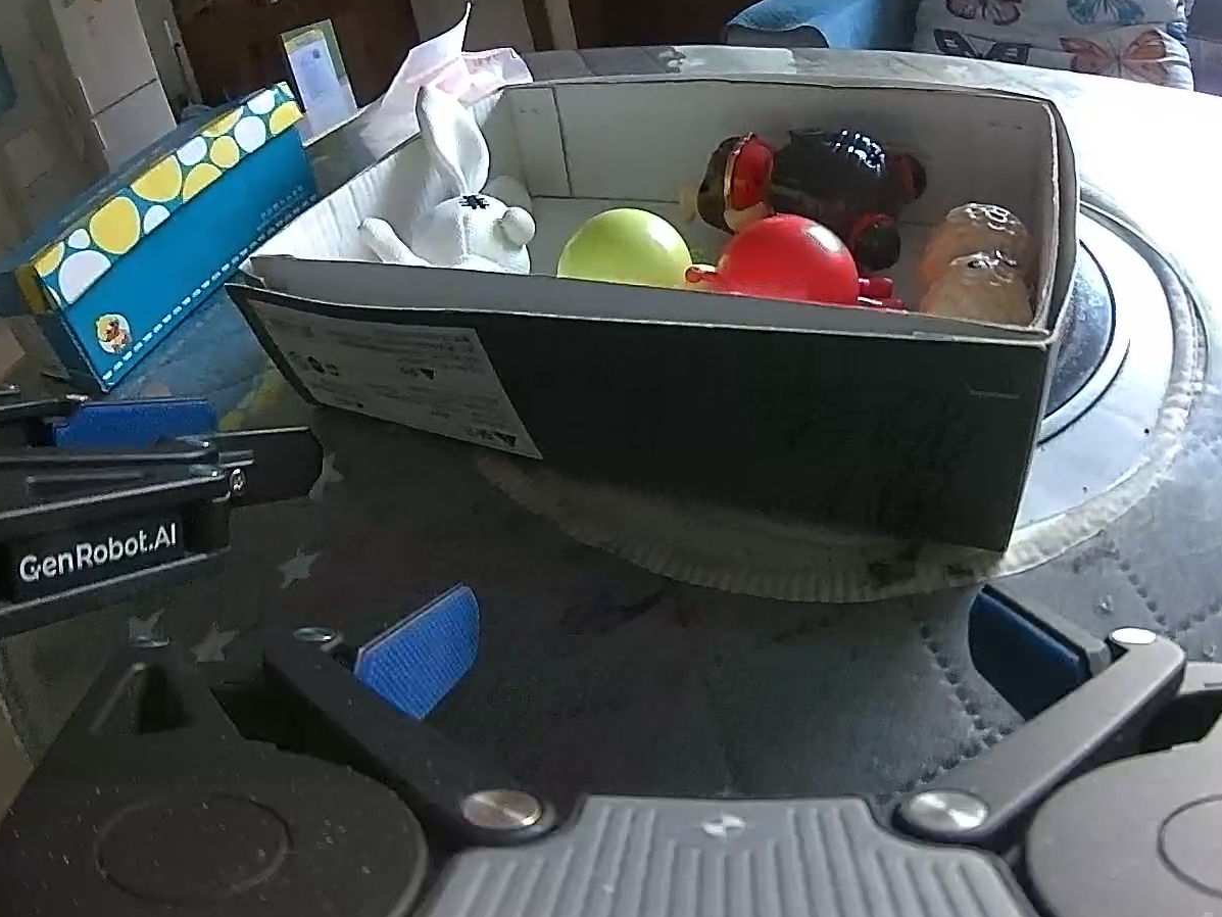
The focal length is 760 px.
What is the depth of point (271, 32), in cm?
199.5
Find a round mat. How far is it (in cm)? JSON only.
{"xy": [1122, 414], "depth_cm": 23.2}
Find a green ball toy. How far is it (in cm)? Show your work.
Pixel: (622, 247)
Edges: (567, 240), (690, 252)
Size in the image = √((690 − 567)² + (252 − 240)²) = 124 px
Physical size ≈ 4.5 cm
Depth = focal length × physical size ÷ size in the image = 760 × 4.5 ÷ 124 = 27.6 cm
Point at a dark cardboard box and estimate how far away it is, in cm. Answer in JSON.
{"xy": [724, 414], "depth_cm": 19.2}
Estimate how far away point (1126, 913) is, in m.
0.039
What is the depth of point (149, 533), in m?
0.101
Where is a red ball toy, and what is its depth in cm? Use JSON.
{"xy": [790, 260], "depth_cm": 24.1}
